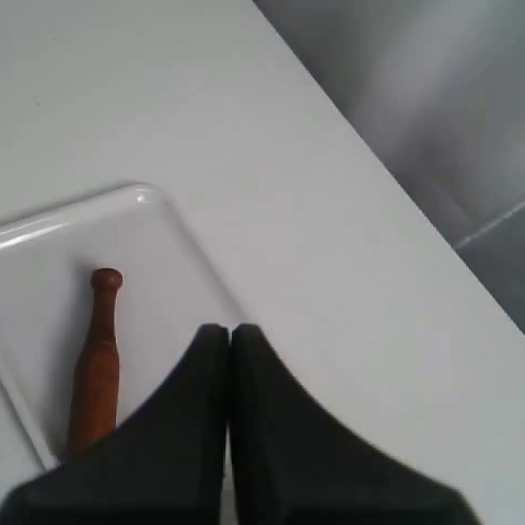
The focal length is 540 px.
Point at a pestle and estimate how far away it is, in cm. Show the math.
Pixel: (100, 354)
Edges: (78, 360), (119, 365)
Size in the image = √((119 - 78)² + (365 - 360)²) = 41 px
True size ≈ 2.9 cm
Distance from the camera = focal length × true size / size in the image = 540 × 2.9 / 41 = 38.2 cm
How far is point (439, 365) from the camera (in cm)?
50.4
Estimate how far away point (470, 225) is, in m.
0.673
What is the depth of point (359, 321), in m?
0.500
